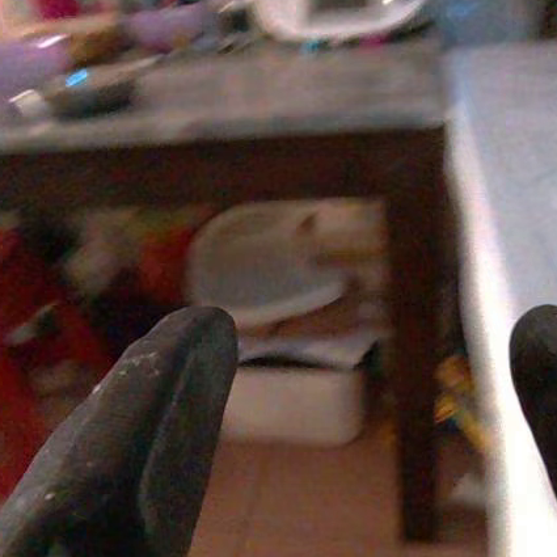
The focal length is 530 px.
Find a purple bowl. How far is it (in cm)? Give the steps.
Position in the image: (159, 30)
Edges: (130, 35), (204, 24)
Size in the image = sqrt((204 - 130)**2 + (35 - 24)**2) = 75 px
Physical size ~ 13.2 cm
Distance = focal length * physical size / size in the image = 530 * 13.2 / 75 = 93.3 cm
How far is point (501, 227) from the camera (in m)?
0.236
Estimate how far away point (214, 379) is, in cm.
9.0
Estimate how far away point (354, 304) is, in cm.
98.9
